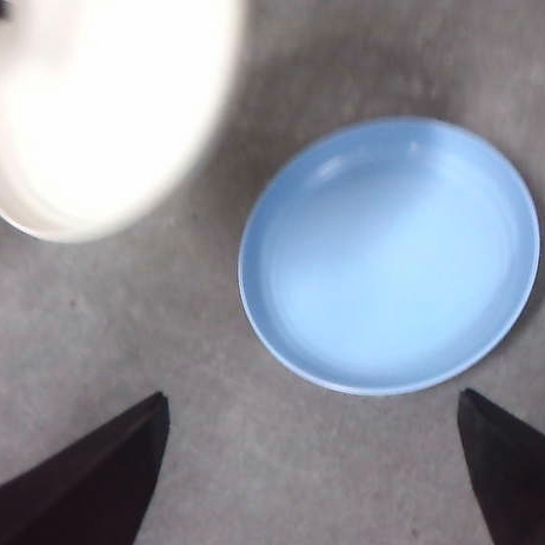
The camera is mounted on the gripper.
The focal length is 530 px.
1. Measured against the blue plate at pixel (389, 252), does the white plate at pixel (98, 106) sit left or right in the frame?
left
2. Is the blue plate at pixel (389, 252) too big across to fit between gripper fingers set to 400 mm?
no
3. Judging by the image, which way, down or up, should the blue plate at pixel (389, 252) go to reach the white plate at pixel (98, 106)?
up
